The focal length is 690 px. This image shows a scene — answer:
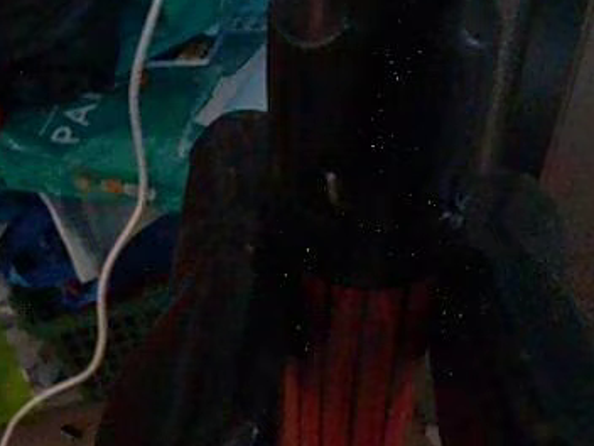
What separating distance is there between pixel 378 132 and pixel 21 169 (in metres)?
0.565

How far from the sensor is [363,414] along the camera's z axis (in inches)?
4.00

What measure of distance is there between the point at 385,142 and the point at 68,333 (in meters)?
0.750

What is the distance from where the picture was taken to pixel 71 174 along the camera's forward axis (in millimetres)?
578

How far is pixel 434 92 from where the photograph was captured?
63mm

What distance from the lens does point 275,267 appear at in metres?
0.079

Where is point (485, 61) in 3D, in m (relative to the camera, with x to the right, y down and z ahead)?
(0.018, -0.015, 0.063)

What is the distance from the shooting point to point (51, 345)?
2.523 feet

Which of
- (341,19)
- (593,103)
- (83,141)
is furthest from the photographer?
(83,141)

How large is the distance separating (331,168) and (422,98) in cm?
1.2

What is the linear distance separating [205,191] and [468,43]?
0.134 feet

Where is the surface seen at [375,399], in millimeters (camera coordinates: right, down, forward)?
(11, 25, 99)

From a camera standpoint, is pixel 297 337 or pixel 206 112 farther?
pixel 206 112

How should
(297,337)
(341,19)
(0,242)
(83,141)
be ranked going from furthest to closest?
1. (0,242)
2. (83,141)
3. (297,337)
4. (341,19)

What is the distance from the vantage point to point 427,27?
6.0cm

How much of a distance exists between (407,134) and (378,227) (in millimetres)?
12

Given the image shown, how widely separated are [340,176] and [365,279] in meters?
0.015

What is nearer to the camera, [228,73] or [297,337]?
[297,337]

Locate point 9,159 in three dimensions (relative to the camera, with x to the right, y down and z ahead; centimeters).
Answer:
(-24.1, -5.3, 57.4)

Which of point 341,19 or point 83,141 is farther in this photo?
point 83,141

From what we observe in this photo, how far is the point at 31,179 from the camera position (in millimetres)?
580

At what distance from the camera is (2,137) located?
576 millimetres

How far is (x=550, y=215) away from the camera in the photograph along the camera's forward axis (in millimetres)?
92
